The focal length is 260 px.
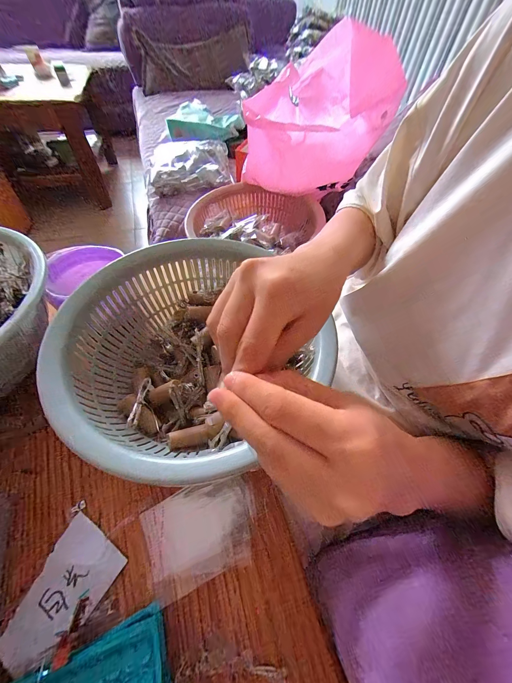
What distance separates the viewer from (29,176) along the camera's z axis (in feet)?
4.170

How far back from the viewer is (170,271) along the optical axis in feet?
1.160

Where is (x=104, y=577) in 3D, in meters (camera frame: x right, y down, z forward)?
(-0.139, 0.217, 0.238)

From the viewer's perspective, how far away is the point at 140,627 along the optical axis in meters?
0.215

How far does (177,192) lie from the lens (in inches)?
30.92

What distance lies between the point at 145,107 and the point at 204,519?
1730 millimetres

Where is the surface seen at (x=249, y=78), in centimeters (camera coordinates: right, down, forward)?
(-2.7, -103.6, 102.0)

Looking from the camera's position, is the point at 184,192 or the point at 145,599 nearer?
the point at 145,599

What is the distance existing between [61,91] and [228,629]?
199.9 cm

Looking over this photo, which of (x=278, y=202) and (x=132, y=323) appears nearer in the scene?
(x=132, y=323)

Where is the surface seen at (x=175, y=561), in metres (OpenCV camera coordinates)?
(-0.077, 0.211, 0.248)

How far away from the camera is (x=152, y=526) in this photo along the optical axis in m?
0.263

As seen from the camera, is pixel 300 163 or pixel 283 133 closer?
pixel 283 133

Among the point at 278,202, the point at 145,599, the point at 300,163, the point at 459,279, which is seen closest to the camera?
the point at 459,279

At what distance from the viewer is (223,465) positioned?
198 mm

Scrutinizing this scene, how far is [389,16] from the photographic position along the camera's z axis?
98.9cm

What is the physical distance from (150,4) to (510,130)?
200.9 centimetres

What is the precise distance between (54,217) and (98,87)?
0.854 metres

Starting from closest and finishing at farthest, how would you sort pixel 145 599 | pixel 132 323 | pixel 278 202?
pixel 145 599
pixel 132 323
pixel 278 202

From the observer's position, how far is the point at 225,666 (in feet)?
0.687

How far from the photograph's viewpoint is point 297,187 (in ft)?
1.822

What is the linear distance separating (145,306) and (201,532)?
0.911ft

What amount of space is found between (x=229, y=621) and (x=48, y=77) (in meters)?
2.082
